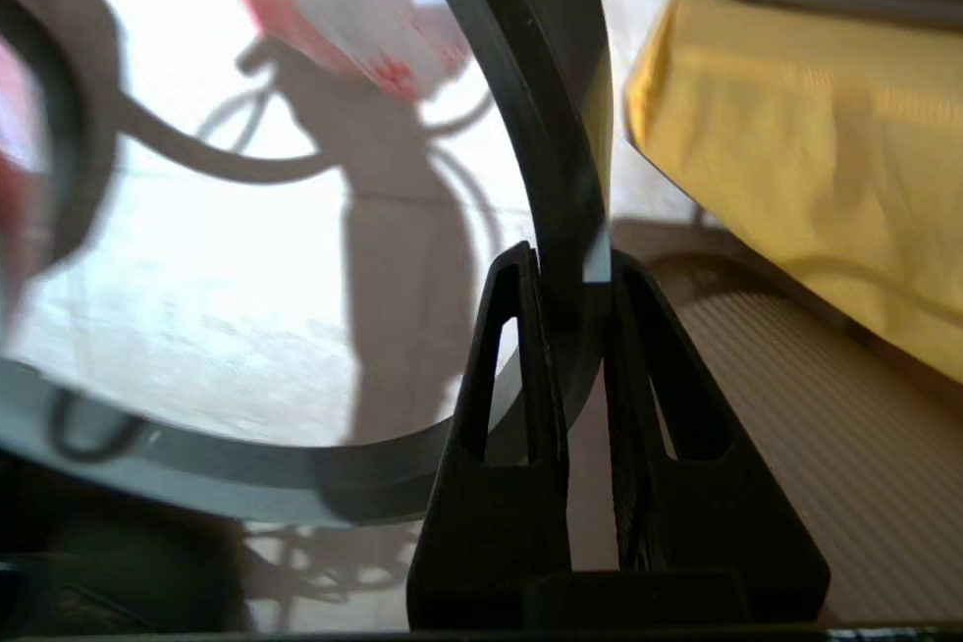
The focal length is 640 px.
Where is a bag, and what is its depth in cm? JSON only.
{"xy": [918, 159], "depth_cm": 34.2}
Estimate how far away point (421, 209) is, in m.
0.599
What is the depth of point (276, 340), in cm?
63.1
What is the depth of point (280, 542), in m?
0.751
